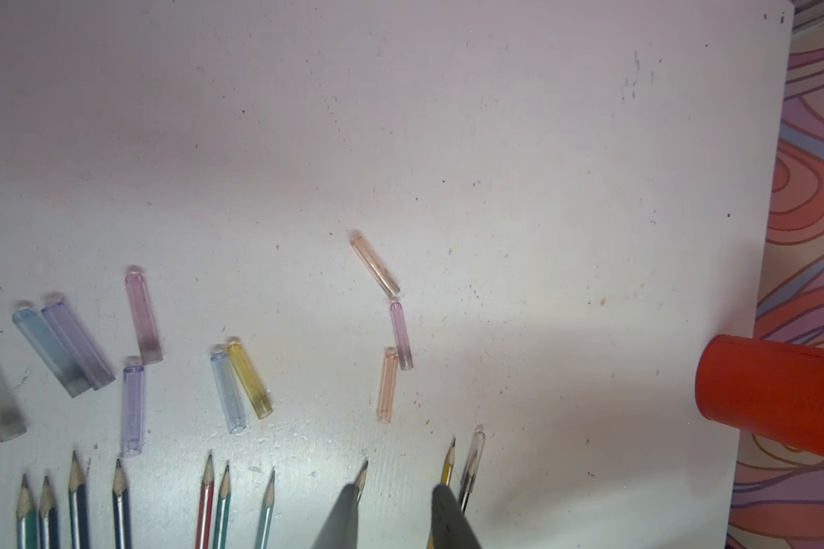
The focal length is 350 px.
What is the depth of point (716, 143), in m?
0.41
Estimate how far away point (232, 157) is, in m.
0.21
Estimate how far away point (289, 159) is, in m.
0.23
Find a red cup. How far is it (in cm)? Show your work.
Pixel: (767, 396)
Edge pixels: (792, 445), (807, 347)
Apparent size = √((807 - 792)² + (445 - 347)²) = 99 px
Physical size ≈ 9.8 cm
Depth = focal length × physical size / apparent size = 350 × 9.8 / 99 = 34.6 cm
